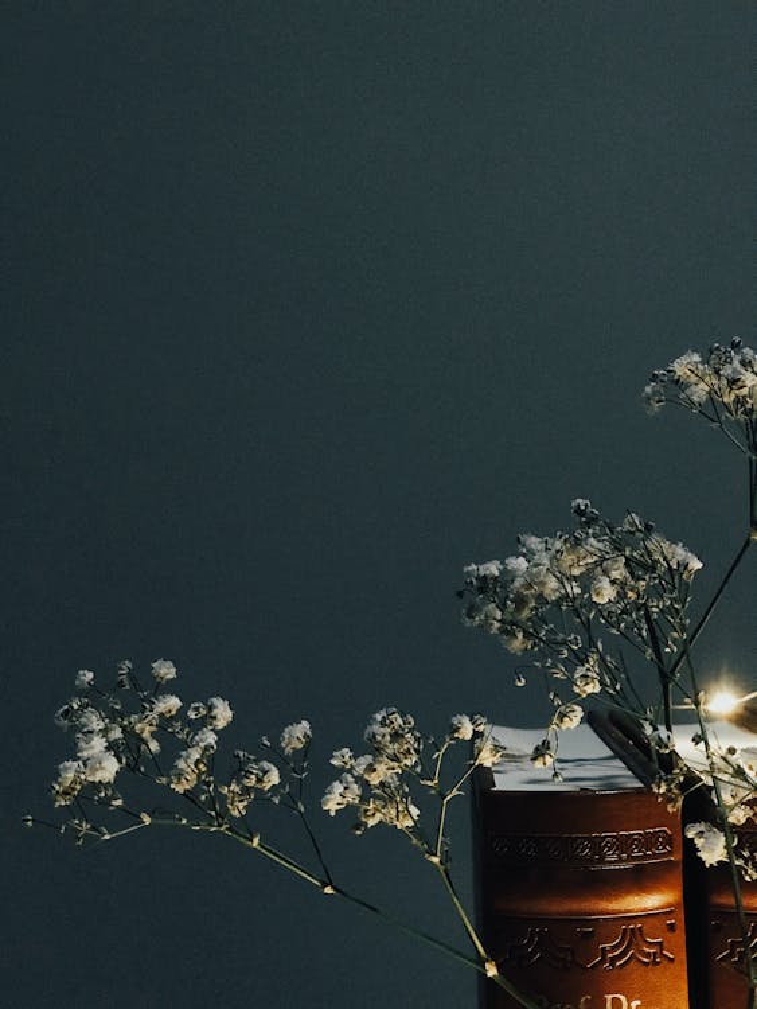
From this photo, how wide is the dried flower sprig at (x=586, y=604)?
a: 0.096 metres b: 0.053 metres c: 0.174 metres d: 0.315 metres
b
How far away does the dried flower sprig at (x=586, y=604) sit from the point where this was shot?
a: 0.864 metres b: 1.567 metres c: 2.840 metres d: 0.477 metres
d
